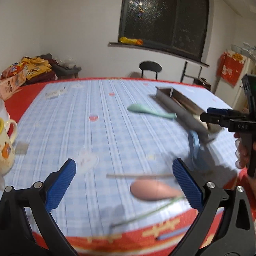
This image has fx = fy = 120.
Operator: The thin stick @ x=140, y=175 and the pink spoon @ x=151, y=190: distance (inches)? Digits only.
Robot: 1.7
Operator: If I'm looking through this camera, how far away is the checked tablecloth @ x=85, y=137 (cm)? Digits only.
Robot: 25.4
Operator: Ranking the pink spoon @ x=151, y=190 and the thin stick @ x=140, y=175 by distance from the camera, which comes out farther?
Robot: thin stick
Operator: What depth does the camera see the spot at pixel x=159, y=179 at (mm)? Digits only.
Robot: 198
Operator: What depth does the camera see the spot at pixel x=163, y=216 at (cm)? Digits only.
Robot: 14.5
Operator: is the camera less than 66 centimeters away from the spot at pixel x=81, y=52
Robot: No.
